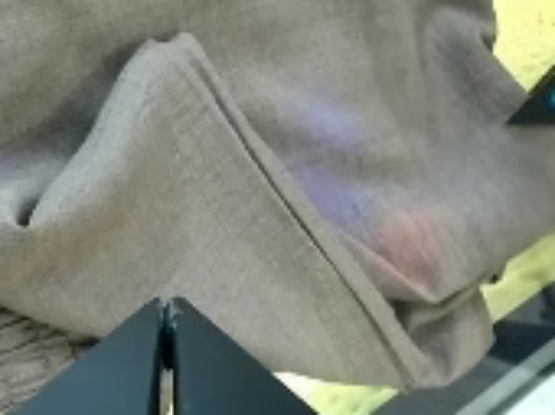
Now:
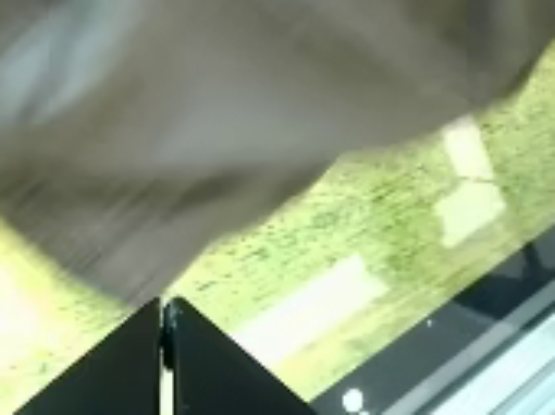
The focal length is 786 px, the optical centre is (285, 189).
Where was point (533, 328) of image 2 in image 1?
[551, 374]
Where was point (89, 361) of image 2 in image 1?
on the gripper
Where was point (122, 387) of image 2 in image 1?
on the gripper
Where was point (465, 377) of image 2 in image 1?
out of view
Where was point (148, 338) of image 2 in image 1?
on the gripper
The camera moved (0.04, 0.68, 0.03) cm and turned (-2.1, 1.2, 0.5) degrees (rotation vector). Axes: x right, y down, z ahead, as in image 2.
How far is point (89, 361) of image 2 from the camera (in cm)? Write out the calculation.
Match in image 1: it moves with the camera, so can't triangulate
Estimated depth ≈ 12.7 cm
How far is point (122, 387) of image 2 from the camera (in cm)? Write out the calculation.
Match in image 1: it moves with the camera, so can't triangulate
Estimated depth ≈ 11.7 cm
